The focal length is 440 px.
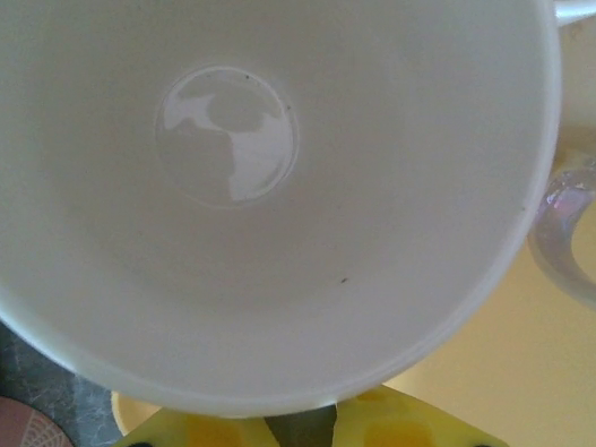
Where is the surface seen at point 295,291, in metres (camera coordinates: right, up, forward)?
(0.000, -0.013, 0.084)

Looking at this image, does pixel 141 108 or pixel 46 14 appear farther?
pixel 141 108

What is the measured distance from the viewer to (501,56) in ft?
0.23

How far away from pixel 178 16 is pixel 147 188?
4.1 centimetres

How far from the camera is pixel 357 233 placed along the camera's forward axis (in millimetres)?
92

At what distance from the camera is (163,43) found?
0.11 m

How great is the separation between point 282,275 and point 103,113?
5.3 cm

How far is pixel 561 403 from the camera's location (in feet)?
0.67

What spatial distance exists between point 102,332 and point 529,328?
0.641 feet

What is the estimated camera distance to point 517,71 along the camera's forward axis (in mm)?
67

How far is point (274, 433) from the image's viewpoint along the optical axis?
69 millimetres

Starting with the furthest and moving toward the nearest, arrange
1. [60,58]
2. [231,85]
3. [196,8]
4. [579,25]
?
[579,25], [231,85], [196,8], [60,58]

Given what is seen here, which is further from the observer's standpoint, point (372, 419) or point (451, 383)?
point (451, 383)

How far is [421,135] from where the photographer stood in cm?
8.8

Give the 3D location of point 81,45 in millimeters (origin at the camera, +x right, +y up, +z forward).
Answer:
(-42, 34, 87)

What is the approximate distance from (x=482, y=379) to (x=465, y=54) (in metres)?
0.17

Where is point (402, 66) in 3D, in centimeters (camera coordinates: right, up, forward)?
(2.1, 3.2, 9.0)

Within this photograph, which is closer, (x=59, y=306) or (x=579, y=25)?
(x=59, y=306)

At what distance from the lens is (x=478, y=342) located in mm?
200

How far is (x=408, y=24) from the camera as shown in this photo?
0.08 metres

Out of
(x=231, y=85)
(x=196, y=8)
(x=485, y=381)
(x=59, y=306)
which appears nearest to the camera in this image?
(x=59, y=306)

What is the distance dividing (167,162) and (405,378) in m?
0.15
